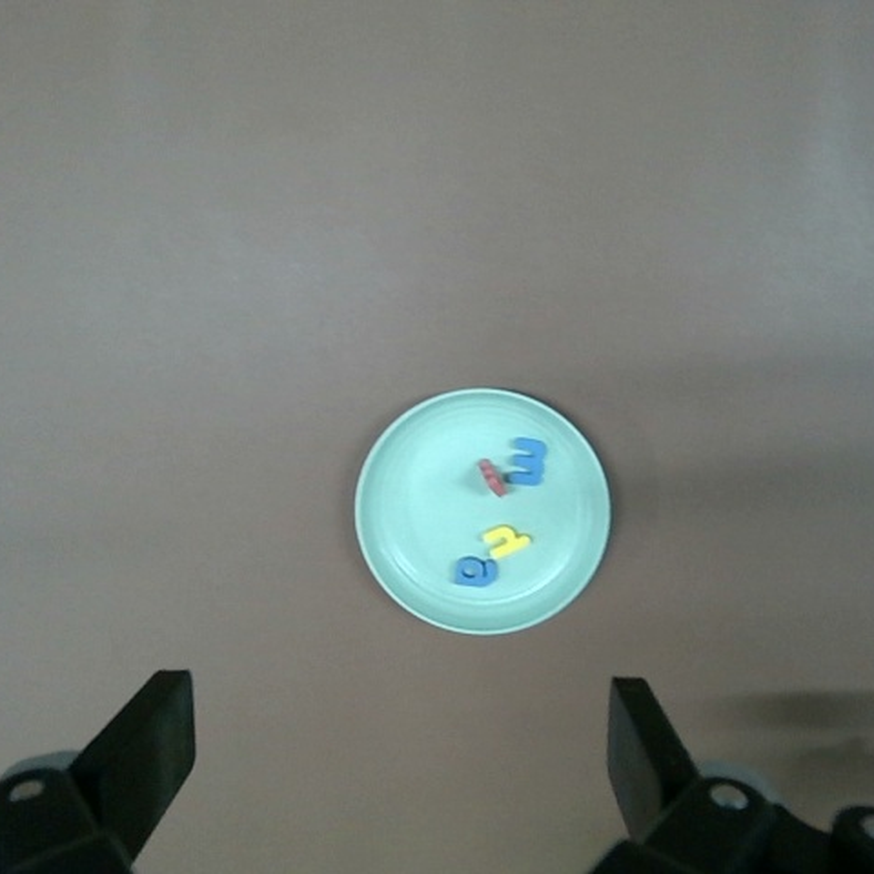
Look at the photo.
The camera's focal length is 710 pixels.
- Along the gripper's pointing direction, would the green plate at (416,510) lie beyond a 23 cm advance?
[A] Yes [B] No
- [A]
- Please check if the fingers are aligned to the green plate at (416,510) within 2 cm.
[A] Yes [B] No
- [B]
